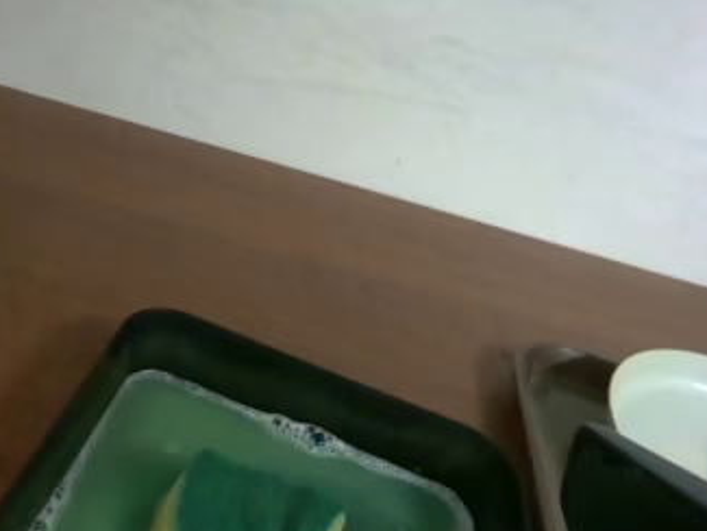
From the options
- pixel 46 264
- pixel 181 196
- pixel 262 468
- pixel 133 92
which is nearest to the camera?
pixel 262 468

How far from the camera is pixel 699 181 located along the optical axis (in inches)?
26.61

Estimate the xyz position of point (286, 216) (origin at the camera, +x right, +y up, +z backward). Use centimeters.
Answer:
(-5.5, 3.9, -55.6)

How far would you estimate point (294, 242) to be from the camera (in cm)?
52.7

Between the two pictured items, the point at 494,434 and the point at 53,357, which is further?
the point at 494,434

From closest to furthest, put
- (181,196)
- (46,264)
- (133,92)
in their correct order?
(46,264) → (181,196) → (133,92)

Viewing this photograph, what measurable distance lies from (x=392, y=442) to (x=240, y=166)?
0.34 meters

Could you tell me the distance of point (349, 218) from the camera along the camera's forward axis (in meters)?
0.59

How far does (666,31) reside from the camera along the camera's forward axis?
1.985 ft

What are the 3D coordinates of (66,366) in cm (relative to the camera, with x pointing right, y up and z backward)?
(-14.1, -5.0, -33.3)

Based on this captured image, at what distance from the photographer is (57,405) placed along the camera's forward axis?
31.2cm

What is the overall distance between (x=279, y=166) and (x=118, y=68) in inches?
6.59

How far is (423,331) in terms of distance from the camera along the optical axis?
1.585 ft

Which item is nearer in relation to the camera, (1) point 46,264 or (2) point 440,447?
(2) point 440,447

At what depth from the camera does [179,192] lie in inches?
20.73

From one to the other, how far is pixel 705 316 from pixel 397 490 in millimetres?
440

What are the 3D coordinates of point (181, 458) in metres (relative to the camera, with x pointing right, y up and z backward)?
(-0.075, -0.084, -0.304)

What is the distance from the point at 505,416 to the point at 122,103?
1.332 feet

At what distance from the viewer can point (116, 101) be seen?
23.57 inches

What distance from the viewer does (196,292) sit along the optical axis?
0.43m

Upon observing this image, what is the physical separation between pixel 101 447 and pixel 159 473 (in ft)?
0.09

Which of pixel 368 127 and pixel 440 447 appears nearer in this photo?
pixel 440 447

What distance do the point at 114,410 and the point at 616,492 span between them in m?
0.26
